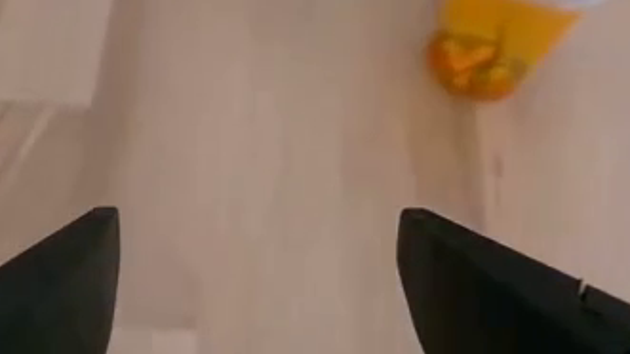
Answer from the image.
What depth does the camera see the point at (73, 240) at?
8.5 centimetres

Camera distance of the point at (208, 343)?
19.4 centimetres

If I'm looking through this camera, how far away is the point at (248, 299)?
20.2 centimetres

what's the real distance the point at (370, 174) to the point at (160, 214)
7.5 centimetres

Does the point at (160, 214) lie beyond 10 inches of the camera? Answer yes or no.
no

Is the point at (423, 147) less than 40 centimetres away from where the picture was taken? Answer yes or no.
yes

